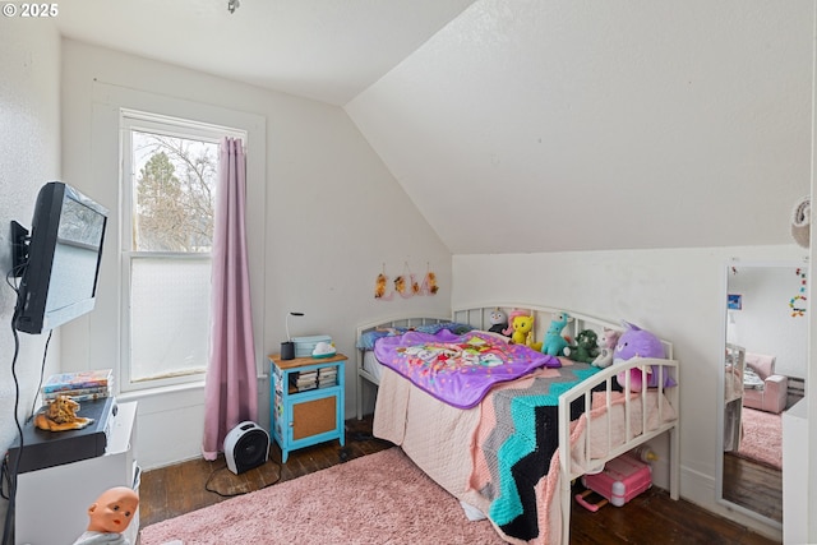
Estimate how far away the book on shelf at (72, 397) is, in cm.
157.9
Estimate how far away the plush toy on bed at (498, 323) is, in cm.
323.0
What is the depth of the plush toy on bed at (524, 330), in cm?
293.0
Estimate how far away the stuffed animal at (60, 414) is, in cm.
135.9
